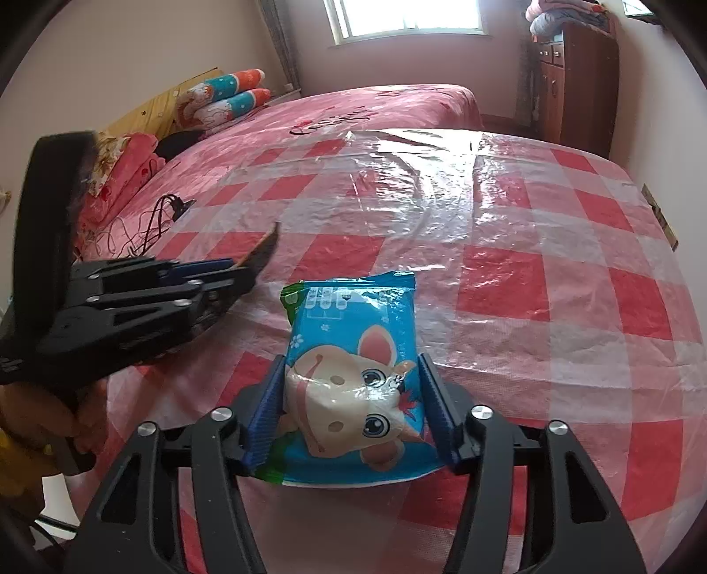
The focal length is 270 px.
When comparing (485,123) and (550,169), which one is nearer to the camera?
(550,169)

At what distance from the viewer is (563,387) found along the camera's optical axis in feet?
0.324

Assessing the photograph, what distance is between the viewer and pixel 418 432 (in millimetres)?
86

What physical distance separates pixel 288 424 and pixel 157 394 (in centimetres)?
13.0

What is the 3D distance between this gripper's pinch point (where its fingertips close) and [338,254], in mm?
92

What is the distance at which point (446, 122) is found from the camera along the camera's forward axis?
2.566 ft

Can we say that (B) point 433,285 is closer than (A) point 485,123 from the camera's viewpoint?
Yes

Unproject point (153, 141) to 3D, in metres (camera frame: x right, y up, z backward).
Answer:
(-1.255, 0.934, -1.140)

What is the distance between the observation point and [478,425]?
0.222ft

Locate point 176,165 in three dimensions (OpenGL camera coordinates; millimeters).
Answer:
(-1013, 715, -1165)

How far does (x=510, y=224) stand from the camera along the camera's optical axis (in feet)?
0.579

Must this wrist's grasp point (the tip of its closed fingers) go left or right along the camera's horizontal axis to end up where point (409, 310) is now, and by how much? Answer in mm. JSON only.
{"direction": "right", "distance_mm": 23}

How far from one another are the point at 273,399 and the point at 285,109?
5.760ft

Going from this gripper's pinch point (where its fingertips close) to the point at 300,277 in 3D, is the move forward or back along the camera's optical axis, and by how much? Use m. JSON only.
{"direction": "forward", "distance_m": 0.057}

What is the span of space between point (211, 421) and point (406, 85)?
1.705 metres

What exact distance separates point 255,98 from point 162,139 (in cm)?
77.7

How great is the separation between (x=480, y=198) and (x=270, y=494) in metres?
0.251

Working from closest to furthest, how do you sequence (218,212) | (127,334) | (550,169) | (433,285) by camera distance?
(127,334)
(433,285)
(550,169)
(218,212)

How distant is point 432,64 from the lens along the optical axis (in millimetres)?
1664

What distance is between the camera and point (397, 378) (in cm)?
9.8

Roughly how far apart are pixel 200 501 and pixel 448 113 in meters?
1.100

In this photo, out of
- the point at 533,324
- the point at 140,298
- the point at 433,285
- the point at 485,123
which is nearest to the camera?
the point at 140,298

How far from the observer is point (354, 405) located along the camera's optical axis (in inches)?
3.50

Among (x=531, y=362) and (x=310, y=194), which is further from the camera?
(x=310, y=194)

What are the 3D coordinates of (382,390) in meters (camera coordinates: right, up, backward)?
(0.009, -0.035, -0.094)

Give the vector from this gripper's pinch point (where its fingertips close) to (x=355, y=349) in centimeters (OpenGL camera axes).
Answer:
(-0.1, 1.4, 2.3)

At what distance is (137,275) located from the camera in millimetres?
136
